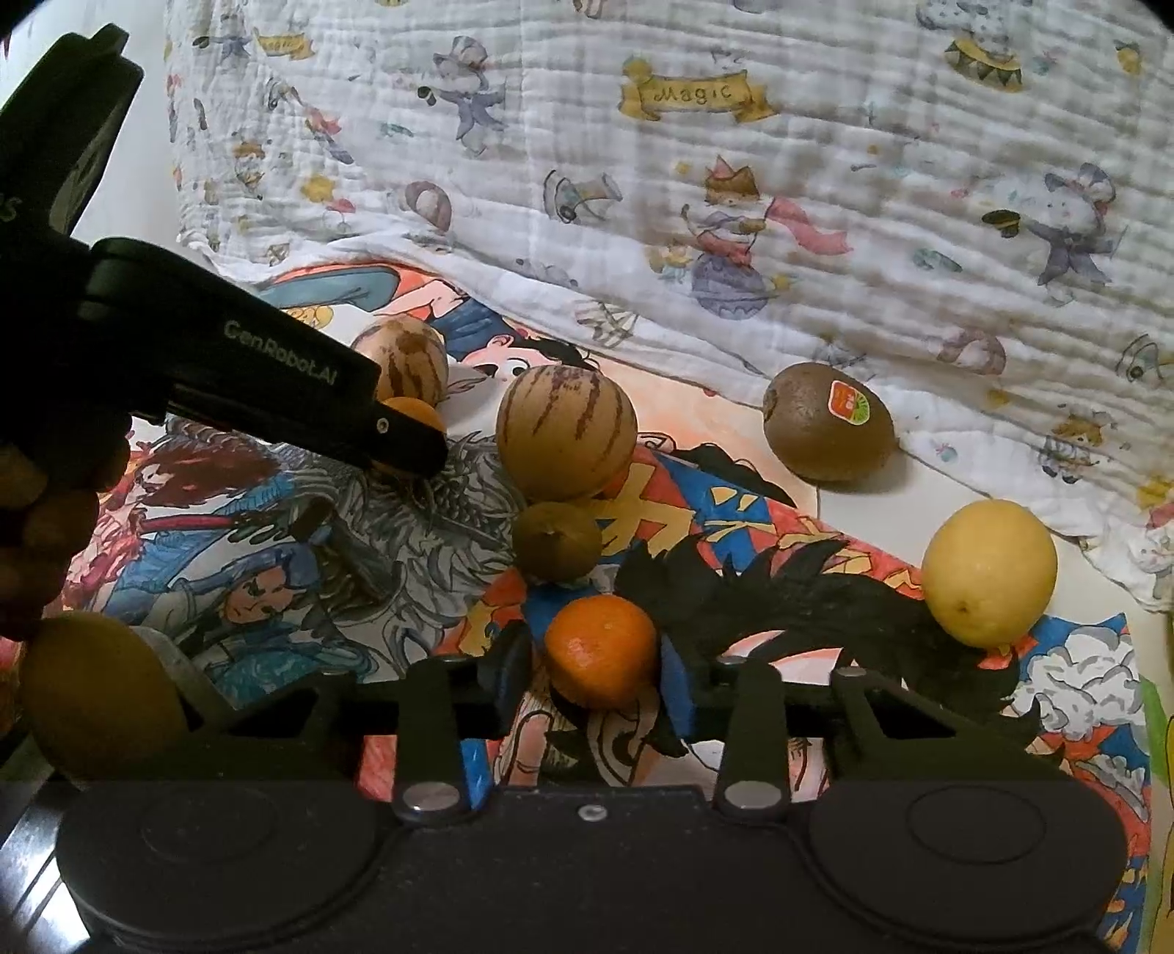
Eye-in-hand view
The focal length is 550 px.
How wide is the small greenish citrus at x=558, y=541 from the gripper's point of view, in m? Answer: I'd say 0.029 meters.
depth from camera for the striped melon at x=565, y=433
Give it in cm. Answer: The striped melon at x=565, y=433 sits about 18.6 centimeters away.
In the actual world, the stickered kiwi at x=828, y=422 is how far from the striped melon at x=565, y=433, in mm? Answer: I get 112 millimeters.
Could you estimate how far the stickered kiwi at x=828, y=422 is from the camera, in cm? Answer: Roughly 21.3 centimeters.
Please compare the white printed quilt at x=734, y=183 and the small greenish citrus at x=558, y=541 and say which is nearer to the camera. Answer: The small greenish citrus is closest.
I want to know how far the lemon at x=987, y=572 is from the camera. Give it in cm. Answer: Approximately 15.3 centimeters.
